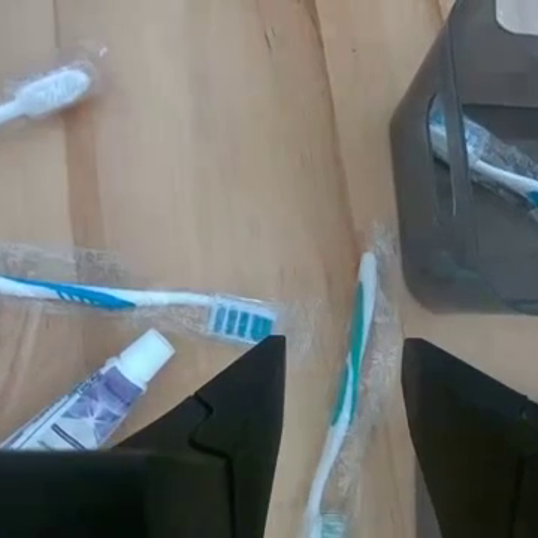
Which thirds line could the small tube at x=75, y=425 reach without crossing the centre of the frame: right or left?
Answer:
left
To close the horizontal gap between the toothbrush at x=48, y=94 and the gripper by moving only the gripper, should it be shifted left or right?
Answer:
left
